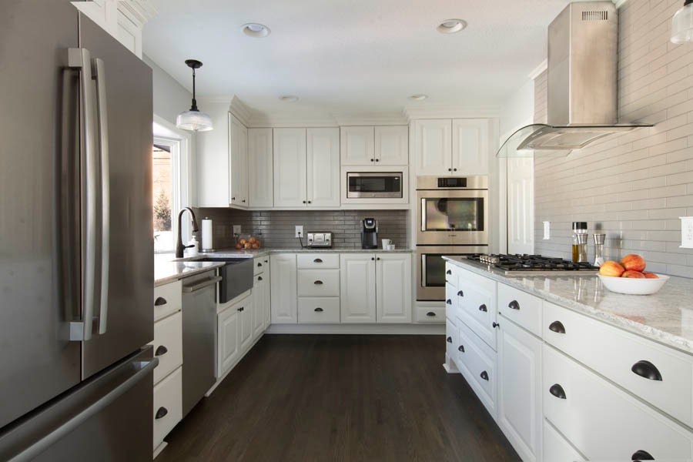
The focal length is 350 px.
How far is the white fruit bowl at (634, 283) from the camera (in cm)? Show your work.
Edge pixels: (598, 278), (668, 278)
Actual size ≈ 25.4 cm
Size in pixels = 668 - 598 = 70 px
Distance = focal length × actual size / size in pixels = 350 × 25.4 / 70 = 127.0 cm
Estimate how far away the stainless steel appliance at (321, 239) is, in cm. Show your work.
Edge pixels: (306, 239), (332, 240)
Actual size ≈ 31.7 cm
Size in pixels = √((332 - 306)² + (240 - 239)²) = 26 px
Distance = focal length × actual size / size in pixels = 350 × 31.7 / 26 = 426.7 cm
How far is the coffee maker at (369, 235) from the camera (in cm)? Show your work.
Edge pixels: (369, 217), (369, 249)
Actual size ≈ 37.2 cm
Size in pixels = 249 - 217 = 32 px
Distance = focal length × actual size / size in pixels = 350 × 37.2 / 32 = 406.9 cm
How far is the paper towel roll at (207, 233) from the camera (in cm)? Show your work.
Edge pixels: (207, 218), (206, 251)
Actual size ≈ 32.7 cm
Size in pixels = √((207 - 206)² + (251 - 218)²) = 33 px
Distance = focal length × actual size / size in pixels = 350 × 32.7 / 33 = 346.8 cm
